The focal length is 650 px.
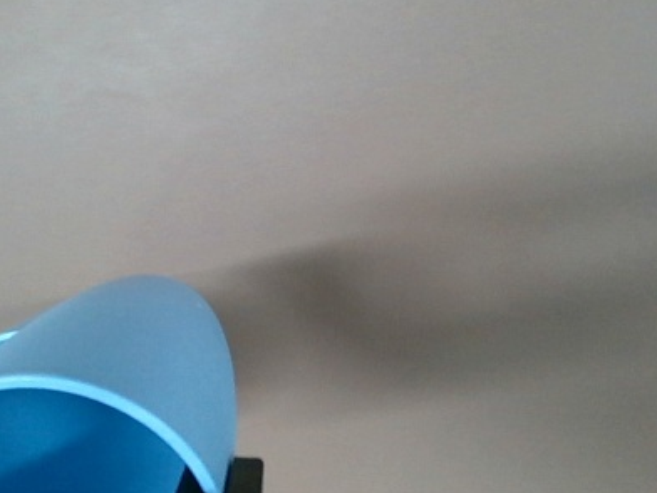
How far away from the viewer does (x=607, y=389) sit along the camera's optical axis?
1.169 ft

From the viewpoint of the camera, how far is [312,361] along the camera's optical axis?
361 millimetres

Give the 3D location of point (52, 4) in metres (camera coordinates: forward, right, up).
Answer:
(0.324, -0.142, 0.125)

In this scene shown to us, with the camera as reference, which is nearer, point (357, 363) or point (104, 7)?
point (104, 7)

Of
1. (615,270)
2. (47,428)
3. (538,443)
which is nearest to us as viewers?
(47,428)

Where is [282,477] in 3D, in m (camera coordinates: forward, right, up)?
(0.379, -0.028, -0.136)

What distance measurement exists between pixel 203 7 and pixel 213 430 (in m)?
0.24

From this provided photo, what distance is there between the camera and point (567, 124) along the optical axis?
0.33 metres

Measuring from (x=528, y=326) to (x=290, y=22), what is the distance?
0.20 meters

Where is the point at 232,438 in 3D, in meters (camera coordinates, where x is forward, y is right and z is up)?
(0.157, -0.024, -0.047)

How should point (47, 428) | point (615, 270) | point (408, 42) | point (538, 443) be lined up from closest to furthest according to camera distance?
point (47, 428)
point (408, 42)
point (615, 270)
point (538, 443)

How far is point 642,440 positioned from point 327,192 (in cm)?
21.7

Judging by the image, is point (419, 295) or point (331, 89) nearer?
point (331, 89)

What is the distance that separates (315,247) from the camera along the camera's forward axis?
34.6cm

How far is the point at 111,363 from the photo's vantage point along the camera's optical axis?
13.4 centimetres

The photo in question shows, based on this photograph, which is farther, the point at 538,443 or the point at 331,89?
the point at 538,443

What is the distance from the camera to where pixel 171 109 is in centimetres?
33.3

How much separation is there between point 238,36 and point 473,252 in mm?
162

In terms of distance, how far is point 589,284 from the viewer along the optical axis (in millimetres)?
343

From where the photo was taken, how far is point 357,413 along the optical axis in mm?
367

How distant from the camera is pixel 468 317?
351 mm

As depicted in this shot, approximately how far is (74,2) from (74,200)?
0.337ft

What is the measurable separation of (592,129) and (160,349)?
0.836ft
